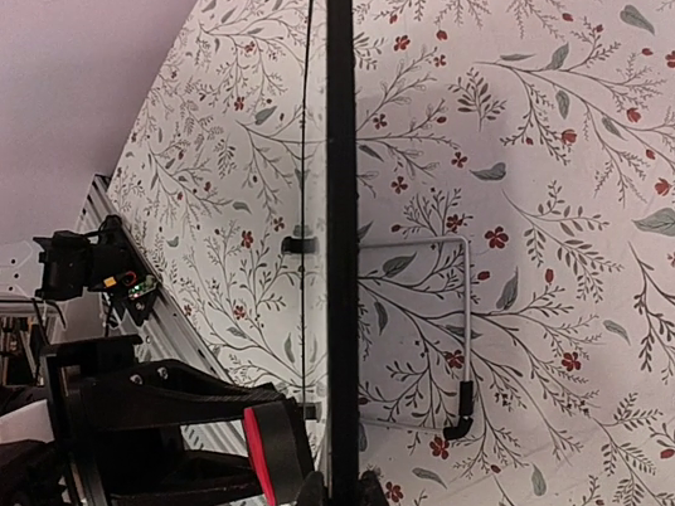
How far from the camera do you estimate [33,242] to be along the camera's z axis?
17.16 inches

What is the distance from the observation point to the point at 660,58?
0.761ft

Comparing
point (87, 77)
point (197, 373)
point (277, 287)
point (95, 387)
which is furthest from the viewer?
point (87, 77)

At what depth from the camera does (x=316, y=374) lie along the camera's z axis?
0.38m

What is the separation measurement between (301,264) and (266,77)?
0.723ft

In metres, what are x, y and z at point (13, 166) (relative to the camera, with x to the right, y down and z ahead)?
(-0.549, -0.152, 0.577)

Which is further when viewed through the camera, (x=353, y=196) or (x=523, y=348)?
(x=523, y=348)

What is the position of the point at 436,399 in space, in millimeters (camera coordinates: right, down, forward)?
(77, 114, 315)

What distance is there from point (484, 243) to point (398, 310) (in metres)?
0.09

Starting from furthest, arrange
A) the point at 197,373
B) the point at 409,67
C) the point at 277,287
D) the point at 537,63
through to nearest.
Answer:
1. the point at 277,287
2. the point at 409,67
3. the point at 537,63
4. the point at 197,373

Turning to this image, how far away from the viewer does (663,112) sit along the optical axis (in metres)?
0.23

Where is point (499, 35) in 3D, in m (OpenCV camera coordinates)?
(0.133, -0.180, 0.307)

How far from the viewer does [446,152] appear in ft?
1.07

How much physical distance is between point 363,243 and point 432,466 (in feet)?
0.64

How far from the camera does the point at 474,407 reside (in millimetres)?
297

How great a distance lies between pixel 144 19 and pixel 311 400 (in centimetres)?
61.2

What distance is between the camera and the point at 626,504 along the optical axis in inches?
8.69

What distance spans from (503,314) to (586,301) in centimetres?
6.2

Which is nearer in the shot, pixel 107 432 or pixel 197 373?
pixel 107 432

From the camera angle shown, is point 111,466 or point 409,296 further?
point 409,296

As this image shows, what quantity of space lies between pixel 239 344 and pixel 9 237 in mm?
565

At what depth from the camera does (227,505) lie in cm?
43.3

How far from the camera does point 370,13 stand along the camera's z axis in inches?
14.96
